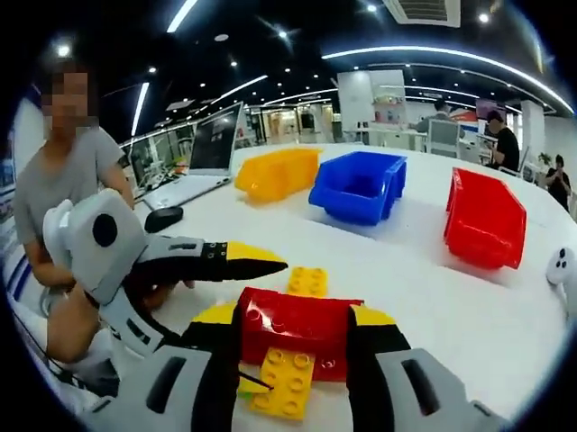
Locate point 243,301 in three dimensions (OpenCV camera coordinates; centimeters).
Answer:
(-3.0, 5.2, 10.6)

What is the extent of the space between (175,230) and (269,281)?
23.8cm

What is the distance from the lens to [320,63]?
11.401ft

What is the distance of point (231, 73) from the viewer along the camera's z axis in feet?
10.866

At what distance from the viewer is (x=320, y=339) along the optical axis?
0.280 feet

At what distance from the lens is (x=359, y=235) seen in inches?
9.36

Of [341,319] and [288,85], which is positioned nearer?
[341,319]

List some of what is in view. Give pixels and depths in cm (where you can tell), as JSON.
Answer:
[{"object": "white table", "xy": [434, 297], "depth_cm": 13.1}, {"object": "loose yellow block", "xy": [308, 282], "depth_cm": 14.5}, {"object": "mouse", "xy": [164, 216], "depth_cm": 32.5}, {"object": "red block", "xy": [292, 323], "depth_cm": 9.4}, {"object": "laptop", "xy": [213, 139], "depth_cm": 59.3}, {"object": "white controller", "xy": [563, 268]}]

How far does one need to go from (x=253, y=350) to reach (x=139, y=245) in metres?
0.120

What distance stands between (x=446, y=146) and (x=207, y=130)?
2.506m

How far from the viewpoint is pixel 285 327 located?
0.303 feet

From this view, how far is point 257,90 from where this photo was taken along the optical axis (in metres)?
4.485

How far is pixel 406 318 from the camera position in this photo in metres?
0.123

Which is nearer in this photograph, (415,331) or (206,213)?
(415,331)

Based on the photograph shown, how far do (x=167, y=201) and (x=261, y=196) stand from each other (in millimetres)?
310

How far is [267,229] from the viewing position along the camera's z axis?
0.279 m

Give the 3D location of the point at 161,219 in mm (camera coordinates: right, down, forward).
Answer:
(-265, 3, 320)

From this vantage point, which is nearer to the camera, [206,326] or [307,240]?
[206,326]
